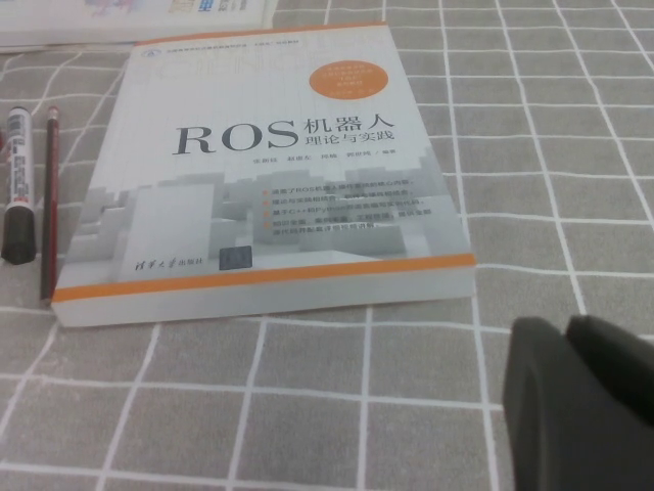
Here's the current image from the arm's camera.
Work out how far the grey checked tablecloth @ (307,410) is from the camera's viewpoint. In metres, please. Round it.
0.25 m
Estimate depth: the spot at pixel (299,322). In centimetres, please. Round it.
28 cm
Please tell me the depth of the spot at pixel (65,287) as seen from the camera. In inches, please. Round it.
11 in
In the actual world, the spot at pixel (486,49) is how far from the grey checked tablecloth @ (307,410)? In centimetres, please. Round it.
34 cm
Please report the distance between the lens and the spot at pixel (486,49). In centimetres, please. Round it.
48 cm
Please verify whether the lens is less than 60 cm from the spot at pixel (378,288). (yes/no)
yes
